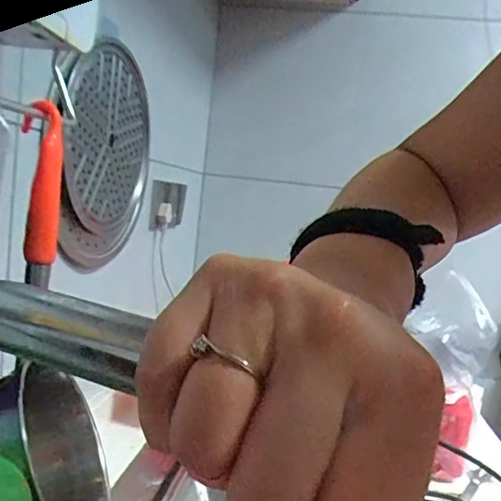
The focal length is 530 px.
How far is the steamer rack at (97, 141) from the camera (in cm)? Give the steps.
Endpoints: (112, 37), (100, 268)
True span ≈ 27.0 cm
Apparent span = √((112 - 100)² + (268 - 37)²) = 231 px
Distance = focal length · true span / apparent span = 530 · 27.0 / 231 = 61.9 cm
